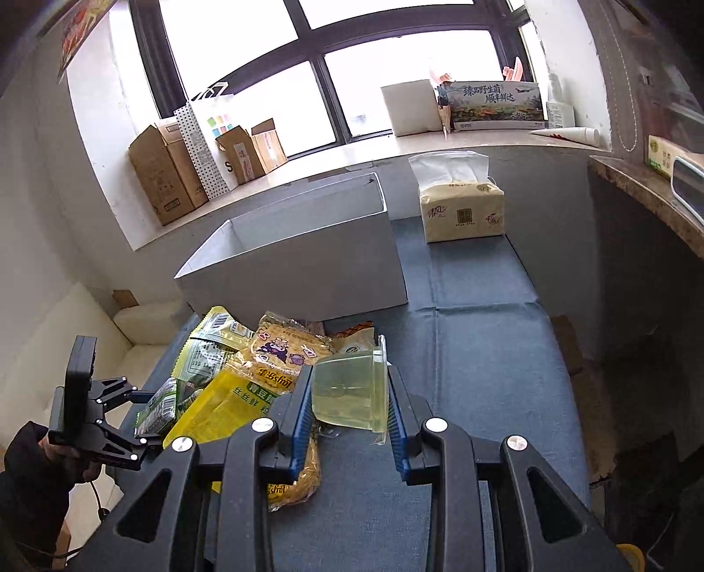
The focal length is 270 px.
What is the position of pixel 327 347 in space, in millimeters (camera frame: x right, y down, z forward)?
(-19, 41, 258)

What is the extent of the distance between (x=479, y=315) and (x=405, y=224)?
289mm

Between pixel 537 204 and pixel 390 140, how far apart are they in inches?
18.70

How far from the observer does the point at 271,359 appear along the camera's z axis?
8.30 inches

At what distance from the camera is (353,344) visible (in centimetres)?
27.3

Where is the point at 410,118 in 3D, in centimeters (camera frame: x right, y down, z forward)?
(19.5, -57.5, 67.7)

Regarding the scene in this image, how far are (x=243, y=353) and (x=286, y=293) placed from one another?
0.12m

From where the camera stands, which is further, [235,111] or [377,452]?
[235,111]

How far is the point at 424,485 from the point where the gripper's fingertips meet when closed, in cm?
12.2

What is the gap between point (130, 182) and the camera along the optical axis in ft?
2.38

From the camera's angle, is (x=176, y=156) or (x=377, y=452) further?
(x=176, y=156)

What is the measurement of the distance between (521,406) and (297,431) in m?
0.20

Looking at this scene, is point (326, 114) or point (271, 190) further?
point (326, 114)

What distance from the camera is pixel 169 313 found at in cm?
83.0

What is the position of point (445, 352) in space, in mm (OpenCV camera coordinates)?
(97, 47, 252)

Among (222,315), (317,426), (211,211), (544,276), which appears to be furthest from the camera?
(211,211)

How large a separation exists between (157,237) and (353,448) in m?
0.87

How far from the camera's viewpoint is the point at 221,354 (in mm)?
221

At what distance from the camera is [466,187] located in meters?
0.36

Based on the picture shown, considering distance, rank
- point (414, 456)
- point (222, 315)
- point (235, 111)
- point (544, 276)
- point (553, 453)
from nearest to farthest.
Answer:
point (414, 456) → point (553, 453) → point (222, 315) → point (544, 276) → point (235, 111)

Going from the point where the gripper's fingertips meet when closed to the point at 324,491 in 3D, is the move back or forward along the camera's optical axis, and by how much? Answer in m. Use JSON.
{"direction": "forward", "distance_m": 0.051}

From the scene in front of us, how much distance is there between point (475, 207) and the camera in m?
0.36

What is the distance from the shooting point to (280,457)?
68 mm

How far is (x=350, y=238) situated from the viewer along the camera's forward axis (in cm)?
27.2

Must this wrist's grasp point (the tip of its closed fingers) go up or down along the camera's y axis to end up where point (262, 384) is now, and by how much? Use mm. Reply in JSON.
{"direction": "down", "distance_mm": 25}

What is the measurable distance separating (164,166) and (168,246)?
32.0 centimetres

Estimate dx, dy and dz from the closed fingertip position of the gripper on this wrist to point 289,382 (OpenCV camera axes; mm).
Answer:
(-46, 23, 71)
